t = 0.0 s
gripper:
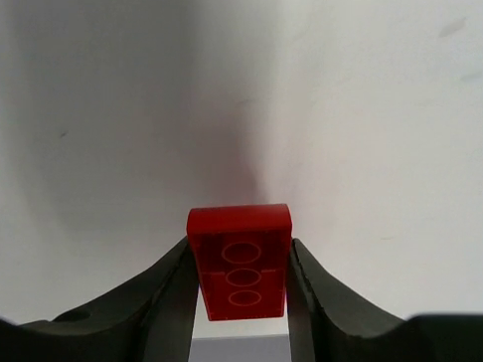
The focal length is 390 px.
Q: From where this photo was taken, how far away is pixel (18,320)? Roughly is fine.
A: 0.22 meters
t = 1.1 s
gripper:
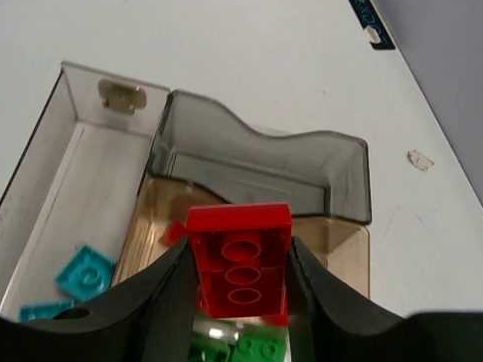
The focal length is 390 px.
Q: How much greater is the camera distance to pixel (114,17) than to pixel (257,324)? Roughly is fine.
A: 0.16 meters
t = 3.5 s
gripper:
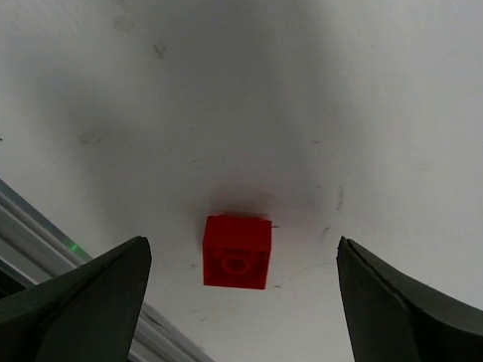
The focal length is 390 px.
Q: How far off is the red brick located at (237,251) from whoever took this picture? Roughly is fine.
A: 0.18 meters
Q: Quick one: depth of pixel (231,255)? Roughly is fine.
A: 0.18 meters
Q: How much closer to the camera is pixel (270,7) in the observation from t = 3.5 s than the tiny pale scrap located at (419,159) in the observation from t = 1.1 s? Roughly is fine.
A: 0.27 meters
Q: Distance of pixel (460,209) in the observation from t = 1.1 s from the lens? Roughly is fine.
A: 0.38 meters
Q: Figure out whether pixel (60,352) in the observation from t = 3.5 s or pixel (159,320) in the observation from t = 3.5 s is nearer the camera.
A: Pixel (60,352) in the observation from t = 3.5 s
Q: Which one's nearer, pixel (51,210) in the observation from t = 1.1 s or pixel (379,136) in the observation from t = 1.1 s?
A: Pixel (51,210) in the observation from t = 1.1 s
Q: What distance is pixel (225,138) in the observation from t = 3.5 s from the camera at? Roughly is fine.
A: 0.17 meters
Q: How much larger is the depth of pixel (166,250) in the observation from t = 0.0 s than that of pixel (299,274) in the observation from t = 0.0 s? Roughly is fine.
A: 0.09 meters
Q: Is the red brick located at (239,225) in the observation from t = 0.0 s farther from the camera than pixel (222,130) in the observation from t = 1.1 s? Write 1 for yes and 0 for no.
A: 0
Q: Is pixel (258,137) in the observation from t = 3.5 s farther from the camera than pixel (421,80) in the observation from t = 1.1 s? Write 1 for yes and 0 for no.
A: 0
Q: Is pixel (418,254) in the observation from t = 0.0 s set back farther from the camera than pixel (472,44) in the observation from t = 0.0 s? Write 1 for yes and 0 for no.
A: 1
